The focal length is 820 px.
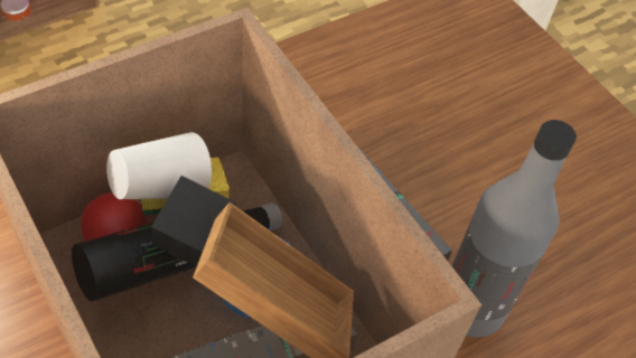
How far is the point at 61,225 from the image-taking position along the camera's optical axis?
94.0cm

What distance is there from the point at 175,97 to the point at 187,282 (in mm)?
204

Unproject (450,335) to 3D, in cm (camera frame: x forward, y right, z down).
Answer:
(69.1, 11.2, 13.2)

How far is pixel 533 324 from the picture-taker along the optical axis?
36.02 inches

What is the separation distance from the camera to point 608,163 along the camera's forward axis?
106.5 centimetres

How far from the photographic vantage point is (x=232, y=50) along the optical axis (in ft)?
2.901

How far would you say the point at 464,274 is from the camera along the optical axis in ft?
2.727

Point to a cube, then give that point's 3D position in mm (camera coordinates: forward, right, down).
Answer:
[187, 219], at (776, -124, 39)

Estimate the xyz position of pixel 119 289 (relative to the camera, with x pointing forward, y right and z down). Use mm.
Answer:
(809, -198, 110)

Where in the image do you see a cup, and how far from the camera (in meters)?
(158, 167), 0.788 meters

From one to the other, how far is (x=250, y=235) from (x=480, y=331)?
287 millimetres

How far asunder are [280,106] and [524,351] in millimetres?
375

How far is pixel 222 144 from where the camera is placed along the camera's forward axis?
0.998 metres

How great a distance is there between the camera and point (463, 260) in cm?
82.6

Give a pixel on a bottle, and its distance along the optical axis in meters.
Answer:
(513, 228), 0.745 meters

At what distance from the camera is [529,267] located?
0.789 meters

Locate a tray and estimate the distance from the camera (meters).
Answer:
(280,284), 0.765 meters
